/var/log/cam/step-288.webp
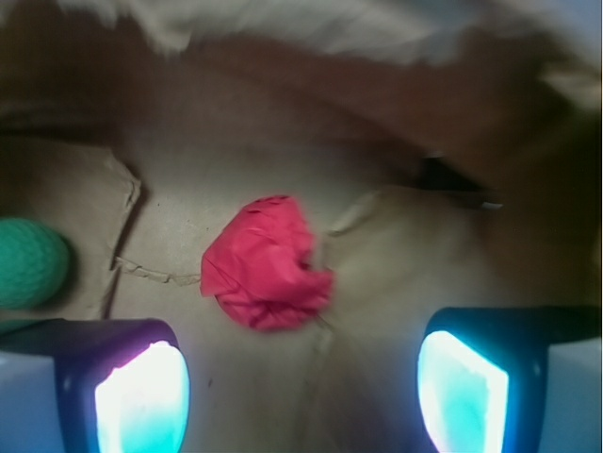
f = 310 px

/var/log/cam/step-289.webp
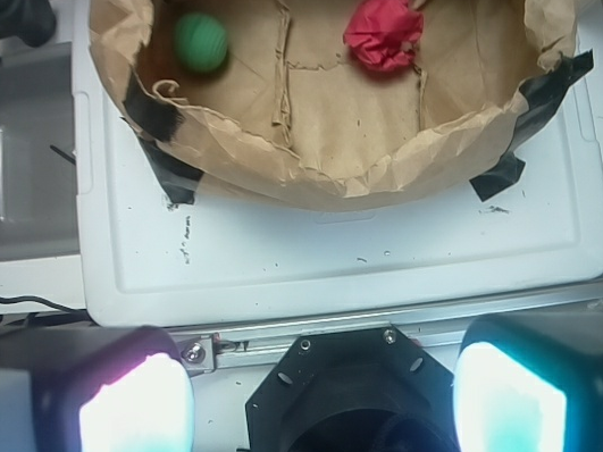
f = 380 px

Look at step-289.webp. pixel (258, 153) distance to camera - 6.5 inches
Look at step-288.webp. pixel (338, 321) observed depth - 5.8 inches
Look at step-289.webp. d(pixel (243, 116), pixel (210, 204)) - 2.8 inches
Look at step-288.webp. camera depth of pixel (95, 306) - 5.6 inches
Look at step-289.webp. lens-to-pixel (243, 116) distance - 11.0 inches
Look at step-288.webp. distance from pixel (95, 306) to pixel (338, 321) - 4.5 inches
